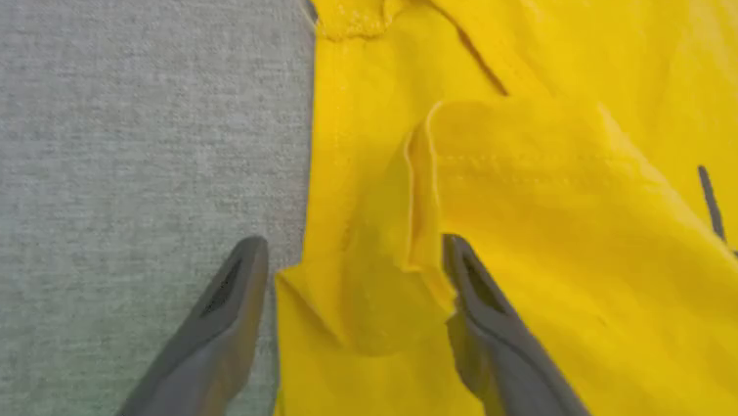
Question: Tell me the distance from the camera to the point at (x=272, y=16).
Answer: 13.0 cm.

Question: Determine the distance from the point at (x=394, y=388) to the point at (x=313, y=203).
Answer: 4.5 cm.

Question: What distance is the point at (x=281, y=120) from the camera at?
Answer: 11.9 cm.

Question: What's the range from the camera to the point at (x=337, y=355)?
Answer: 10.2 cm.

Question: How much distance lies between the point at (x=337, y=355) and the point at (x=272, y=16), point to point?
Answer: 9.1 cm.

